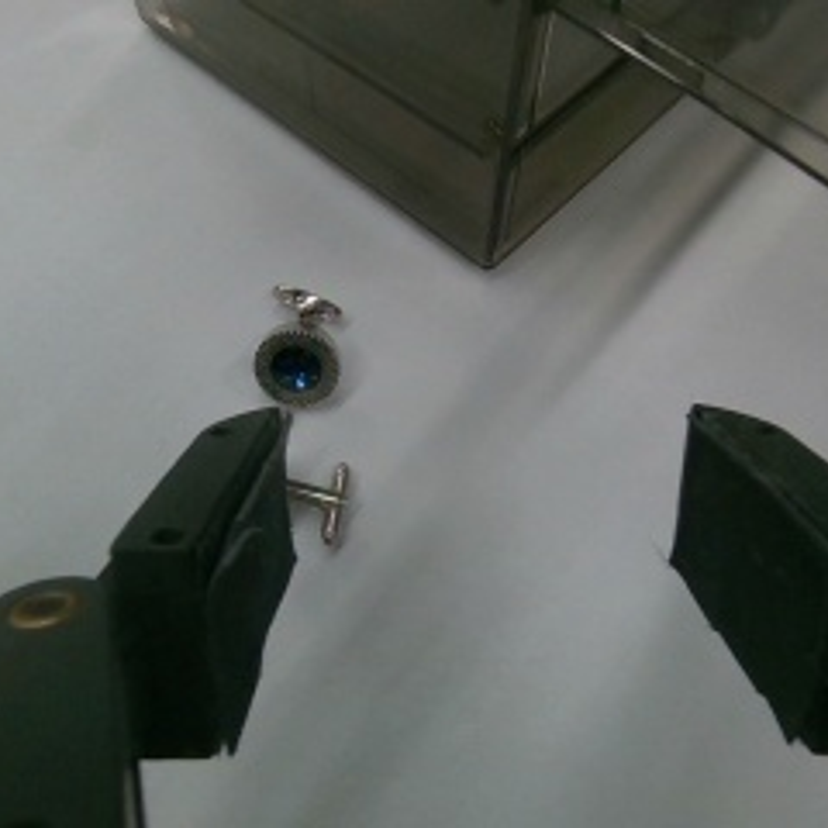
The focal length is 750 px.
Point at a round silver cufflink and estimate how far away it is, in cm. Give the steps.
Pixel: (298, 367)
Endpoints: (260, 346), (332, 346)
Span in pixels = 332 - 260 = 72 px
Actual span: about 1.5 cm
Depth = focal length * actual span / span in pixels = 750 * 1.5 / 72 = 15.6 cm
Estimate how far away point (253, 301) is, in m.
0.178
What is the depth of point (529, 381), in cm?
17.1
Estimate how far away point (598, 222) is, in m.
0.191
